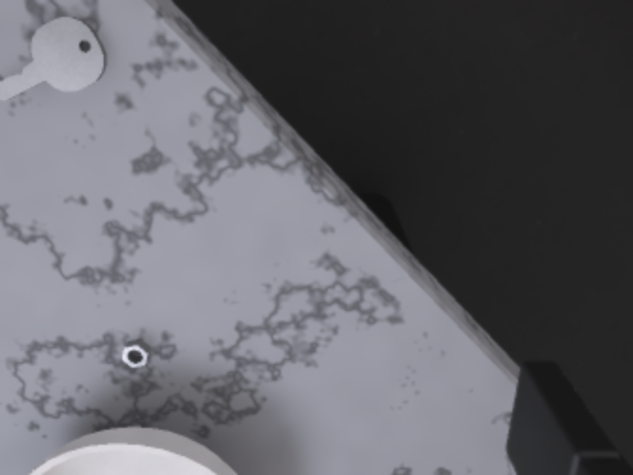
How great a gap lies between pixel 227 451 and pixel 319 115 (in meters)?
0.71

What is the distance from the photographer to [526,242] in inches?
38.80

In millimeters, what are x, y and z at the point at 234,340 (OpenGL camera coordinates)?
(-34, -41, -224)

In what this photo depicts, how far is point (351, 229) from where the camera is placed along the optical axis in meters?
0.21

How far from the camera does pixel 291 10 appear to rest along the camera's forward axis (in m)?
0.83

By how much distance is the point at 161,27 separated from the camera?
0.579 ft

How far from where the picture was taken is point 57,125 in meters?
0.19

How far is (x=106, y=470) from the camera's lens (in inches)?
9.64

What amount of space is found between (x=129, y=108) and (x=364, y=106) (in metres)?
0.73

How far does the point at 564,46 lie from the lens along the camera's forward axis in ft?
2.81

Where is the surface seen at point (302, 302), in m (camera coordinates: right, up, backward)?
(-0.006, -0.025, -0.218)

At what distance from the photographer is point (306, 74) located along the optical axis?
0.86 metres

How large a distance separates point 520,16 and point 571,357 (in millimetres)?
639
